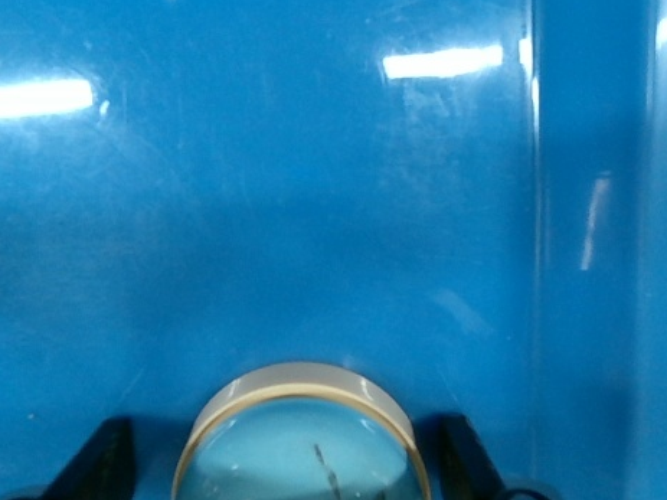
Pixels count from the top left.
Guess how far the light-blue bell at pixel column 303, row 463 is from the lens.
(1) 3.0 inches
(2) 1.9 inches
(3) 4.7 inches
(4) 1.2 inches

(3) 4.7 inches

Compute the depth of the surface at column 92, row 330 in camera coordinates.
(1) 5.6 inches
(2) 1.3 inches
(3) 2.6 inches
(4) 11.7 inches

(1) 5.6 inches

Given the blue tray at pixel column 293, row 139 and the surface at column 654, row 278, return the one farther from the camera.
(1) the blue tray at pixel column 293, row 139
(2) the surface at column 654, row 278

(1) the blue tray at pixel column 293, row 139

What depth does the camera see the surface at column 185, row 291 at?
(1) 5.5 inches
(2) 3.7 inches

(1) 5.5 inches

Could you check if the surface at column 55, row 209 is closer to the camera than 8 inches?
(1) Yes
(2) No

(1) Yes

